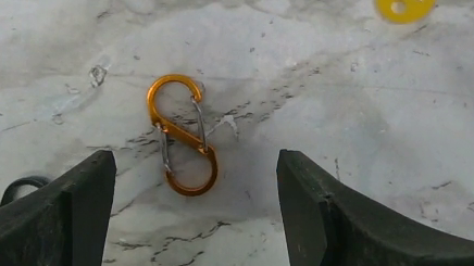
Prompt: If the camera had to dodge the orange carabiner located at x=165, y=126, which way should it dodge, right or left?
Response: right

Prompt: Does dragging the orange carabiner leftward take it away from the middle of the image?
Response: yes

